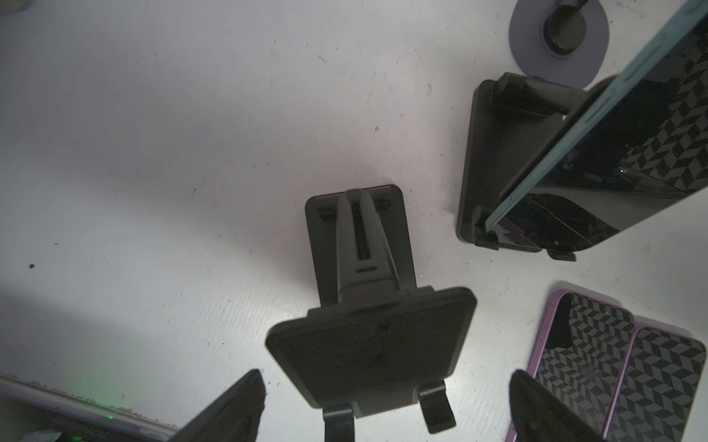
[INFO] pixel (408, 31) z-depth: 19 cm.
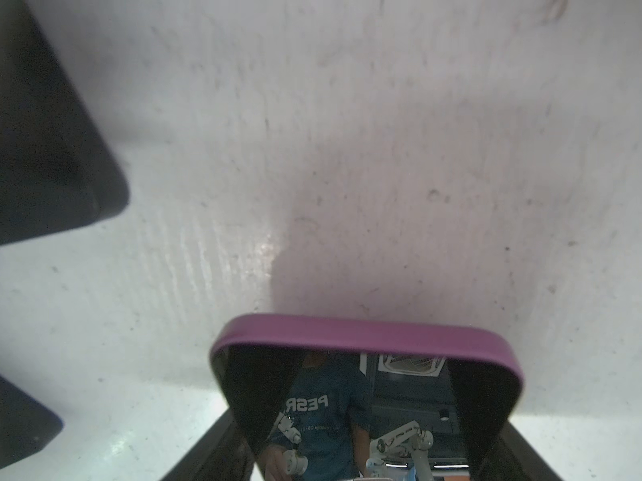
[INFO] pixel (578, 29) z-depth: 5 cm.
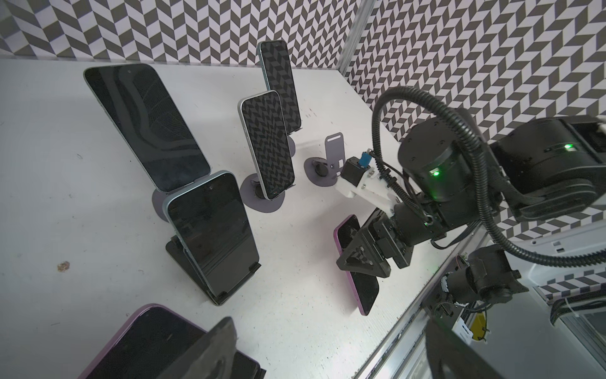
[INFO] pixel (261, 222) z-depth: 39 cm.
